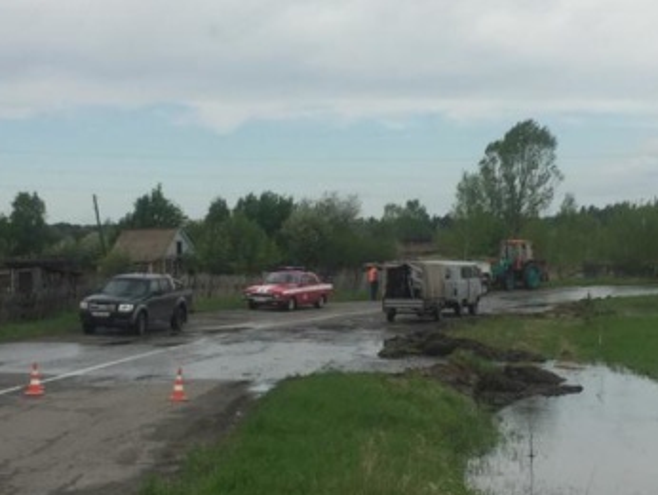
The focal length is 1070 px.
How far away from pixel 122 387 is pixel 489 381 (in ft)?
22.6

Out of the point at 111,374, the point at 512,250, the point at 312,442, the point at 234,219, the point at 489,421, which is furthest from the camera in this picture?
the point at 234,219

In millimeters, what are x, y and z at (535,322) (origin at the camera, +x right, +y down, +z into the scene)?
(6921, 2534, 35374)

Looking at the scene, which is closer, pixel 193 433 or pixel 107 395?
pixel 193 433

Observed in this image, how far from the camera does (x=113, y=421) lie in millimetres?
14321

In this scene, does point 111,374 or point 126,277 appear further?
point 126,277

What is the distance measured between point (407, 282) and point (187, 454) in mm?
24658

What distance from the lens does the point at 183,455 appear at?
11.6 meters

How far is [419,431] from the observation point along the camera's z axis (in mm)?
13847

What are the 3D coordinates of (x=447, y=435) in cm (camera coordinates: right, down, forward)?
(163, 257, 1452)

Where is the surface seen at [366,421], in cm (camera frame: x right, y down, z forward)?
(49, 225, 1375)

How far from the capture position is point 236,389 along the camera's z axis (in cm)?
1786

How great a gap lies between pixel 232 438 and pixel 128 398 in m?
5.12

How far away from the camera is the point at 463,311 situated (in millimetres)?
39410

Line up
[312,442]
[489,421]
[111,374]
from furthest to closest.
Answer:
1. [111,374]
2. [489,421]
3. [312,442]

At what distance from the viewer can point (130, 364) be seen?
2239 cm

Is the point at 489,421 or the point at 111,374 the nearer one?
the point at 489,421

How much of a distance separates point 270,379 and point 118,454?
7.54 metres

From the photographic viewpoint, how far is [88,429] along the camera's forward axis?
538 inches

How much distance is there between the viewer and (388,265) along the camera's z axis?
37.4m

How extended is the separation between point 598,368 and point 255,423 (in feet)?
43.5

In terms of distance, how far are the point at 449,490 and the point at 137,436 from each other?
4.58m

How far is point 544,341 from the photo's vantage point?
95.5ft
